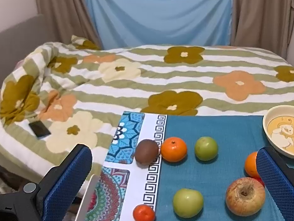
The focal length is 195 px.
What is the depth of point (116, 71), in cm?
112.4
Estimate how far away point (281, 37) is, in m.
1.477
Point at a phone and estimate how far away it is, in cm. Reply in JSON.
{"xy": [40, 129], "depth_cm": 72.3}
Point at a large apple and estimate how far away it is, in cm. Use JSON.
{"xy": [245, 196], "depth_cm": 27.7}
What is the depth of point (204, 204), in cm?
31.8
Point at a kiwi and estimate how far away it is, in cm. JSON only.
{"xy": [146, 151], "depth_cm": 39.4}
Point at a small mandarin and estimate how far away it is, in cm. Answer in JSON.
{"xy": [143, 214], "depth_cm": 27.6}
